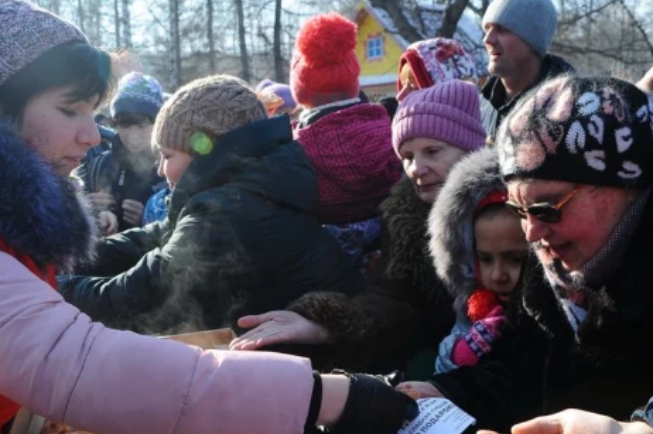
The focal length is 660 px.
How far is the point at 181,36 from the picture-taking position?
67.3 ft

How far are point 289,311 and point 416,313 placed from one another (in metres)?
0.63

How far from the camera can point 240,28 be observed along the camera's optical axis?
18.6m

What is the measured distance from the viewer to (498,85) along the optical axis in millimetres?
4268

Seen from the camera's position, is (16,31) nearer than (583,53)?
Yes

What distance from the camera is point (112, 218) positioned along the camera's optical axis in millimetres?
4383

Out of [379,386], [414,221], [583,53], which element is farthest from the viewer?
[583,53]

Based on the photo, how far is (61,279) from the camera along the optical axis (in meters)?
2.97

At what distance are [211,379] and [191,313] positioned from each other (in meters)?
1.58

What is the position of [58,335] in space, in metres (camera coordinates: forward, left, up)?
(1.24, 0.51, -0.22)

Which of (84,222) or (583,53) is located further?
(583,53)

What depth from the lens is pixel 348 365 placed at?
2.60 meters

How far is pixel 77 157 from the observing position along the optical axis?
1996mm

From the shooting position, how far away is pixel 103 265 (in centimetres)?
340

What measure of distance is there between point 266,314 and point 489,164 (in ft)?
3.24

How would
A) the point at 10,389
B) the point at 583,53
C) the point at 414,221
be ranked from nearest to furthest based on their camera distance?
the point at 10,389
the point at 414,221
the point at 583,53

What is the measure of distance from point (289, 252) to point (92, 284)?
89cm

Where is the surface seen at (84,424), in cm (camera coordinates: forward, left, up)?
(124, 46, -40)

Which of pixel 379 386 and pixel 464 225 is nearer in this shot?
pixel 379 386

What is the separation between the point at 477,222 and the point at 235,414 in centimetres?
143

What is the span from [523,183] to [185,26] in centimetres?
2030

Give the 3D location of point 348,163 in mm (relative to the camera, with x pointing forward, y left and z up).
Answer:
(3449, -113, 277)

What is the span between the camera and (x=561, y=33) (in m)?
9.61
